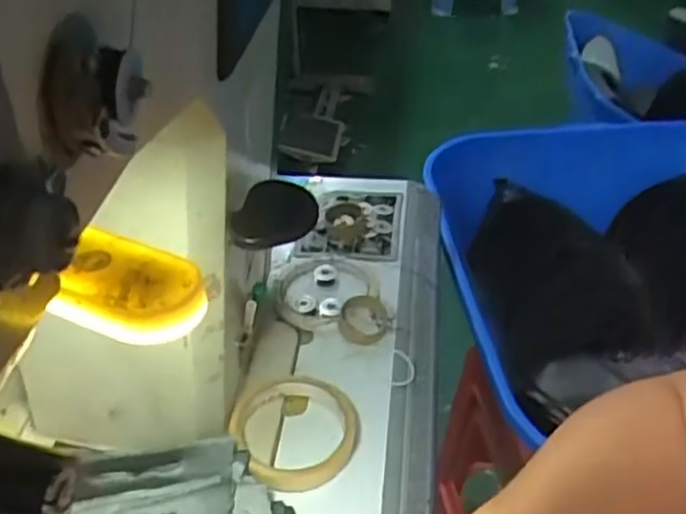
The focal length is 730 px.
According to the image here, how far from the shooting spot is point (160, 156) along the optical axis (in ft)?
1.099

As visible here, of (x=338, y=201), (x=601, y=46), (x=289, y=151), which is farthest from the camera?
(x=289, y=151)

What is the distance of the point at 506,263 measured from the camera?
0.912 m

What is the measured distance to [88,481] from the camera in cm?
46.2

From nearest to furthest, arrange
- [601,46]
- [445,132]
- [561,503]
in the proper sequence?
1. [561,503]
2. [601,46]
3. [445,132]

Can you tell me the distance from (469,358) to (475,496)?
1.430ft

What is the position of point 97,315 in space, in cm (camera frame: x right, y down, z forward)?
(-7.4, 1.8, 22.0)

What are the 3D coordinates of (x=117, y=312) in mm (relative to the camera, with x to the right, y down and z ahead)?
(-67, 17, 216)

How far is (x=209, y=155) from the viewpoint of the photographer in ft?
1.136

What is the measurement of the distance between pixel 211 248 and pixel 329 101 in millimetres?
2010

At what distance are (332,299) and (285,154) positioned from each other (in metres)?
1.421

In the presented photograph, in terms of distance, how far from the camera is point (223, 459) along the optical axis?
483 millimetres

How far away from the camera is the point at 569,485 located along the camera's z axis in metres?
0.329

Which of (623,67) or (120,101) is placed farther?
(623,67)

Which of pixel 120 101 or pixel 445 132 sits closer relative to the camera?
pixel 120 101

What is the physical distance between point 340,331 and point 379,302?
0.044 m

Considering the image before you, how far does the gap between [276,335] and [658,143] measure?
642mm

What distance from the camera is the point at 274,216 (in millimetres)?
389

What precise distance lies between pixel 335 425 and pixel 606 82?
1644mm

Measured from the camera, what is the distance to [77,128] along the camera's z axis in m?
0.183

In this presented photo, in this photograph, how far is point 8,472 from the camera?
0.490 ft

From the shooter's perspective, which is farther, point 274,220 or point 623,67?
point 623,67

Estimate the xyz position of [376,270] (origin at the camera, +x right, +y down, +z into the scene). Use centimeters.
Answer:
(3.1, 1.3, 67.6)
